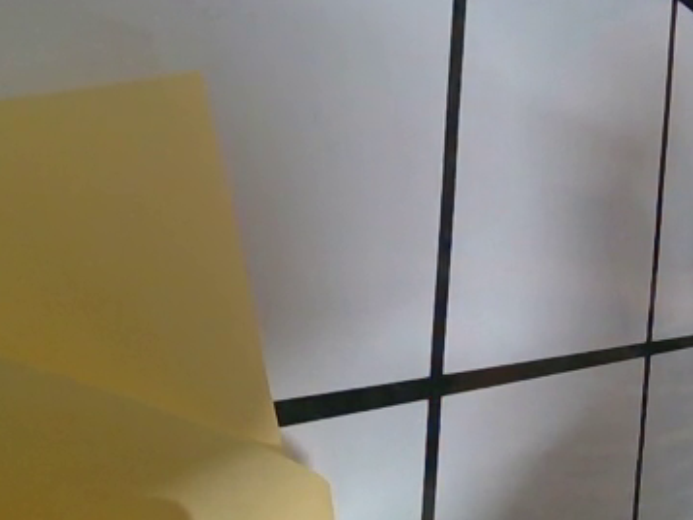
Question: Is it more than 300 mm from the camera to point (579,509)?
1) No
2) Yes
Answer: 1

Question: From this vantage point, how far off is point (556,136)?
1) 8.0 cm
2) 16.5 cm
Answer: 2

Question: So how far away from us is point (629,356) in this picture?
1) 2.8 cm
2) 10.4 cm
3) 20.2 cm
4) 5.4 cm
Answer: 3

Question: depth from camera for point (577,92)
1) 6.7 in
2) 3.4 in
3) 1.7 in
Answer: 1

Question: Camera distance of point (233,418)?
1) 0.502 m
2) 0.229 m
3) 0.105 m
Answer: 3

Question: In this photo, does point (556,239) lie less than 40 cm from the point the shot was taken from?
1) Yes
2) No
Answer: 1

